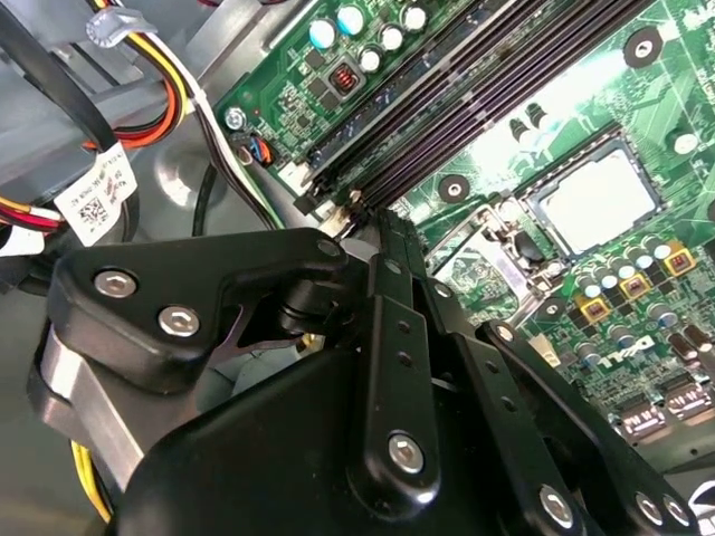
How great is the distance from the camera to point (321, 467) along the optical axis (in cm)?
6.3

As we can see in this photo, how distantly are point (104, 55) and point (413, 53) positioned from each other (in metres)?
0.106

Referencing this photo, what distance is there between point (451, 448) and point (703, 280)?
175 mm

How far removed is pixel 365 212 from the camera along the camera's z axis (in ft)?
0.548

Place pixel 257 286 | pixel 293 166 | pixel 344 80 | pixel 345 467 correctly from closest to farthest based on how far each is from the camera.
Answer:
pixel 345 467 < pixel 257 286 < pixel 344 80 < pixel 293 166

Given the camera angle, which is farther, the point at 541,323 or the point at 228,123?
the point at 541,323

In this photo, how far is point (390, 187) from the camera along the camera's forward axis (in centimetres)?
16.7

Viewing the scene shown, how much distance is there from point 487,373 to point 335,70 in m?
0.106

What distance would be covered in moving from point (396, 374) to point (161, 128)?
0.108 meters

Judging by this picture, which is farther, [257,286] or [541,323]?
[541,323]

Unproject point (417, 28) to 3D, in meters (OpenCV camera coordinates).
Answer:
(0.018, -0.071, 0.132)

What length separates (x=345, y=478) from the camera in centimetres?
6.3

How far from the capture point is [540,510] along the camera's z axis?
0.063 m

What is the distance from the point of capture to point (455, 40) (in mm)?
132

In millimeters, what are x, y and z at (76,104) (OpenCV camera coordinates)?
(-59, -34, 93)

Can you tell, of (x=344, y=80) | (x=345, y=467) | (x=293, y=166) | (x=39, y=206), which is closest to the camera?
(x=345, y=467)

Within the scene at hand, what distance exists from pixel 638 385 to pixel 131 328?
241 mm

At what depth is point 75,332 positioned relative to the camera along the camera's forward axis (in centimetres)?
6.8

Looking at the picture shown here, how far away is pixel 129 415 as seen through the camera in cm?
6.6

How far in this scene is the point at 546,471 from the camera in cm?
7.2

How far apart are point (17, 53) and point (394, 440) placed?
101 mm

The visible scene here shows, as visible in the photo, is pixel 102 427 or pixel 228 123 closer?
pixel 102 427

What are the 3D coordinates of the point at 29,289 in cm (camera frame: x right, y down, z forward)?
(-9.8, 0.7, 13.1)
